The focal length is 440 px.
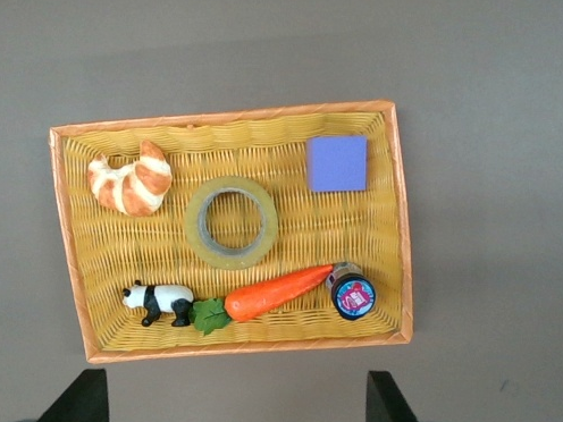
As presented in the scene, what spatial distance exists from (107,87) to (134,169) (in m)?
0.119

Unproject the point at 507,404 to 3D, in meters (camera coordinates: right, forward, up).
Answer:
(0.310, 0.598, -0.265)

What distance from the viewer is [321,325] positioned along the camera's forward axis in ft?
1.794

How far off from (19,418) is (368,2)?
71.9 centimetres

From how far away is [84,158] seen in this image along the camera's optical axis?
52.5cm

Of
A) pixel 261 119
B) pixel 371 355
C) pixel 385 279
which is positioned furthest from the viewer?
pixel 371 355

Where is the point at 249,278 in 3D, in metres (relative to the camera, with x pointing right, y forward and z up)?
(-0.042, 0.568, -0.088)

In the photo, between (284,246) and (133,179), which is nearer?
(133,179)

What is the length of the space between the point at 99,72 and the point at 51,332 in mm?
350

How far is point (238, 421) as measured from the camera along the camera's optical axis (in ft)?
1.938

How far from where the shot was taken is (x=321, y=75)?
555 mm

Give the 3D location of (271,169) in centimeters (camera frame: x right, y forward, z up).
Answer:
(-1.3, 56.0, 5.2)

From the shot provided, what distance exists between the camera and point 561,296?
1.924 feet

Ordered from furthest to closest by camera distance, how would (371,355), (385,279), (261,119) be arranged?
(371,355), (385,279), (261,119)

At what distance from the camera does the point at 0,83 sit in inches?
21.48

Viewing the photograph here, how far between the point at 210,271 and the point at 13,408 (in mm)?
343

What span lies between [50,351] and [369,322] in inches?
16.82

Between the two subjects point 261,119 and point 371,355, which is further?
point 371,355

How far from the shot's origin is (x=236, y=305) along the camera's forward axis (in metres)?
0.539

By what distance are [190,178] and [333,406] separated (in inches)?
14.29

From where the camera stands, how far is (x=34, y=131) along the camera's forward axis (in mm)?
552

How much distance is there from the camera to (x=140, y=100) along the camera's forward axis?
552 millimetres

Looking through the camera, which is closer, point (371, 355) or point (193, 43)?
point (193, 43)
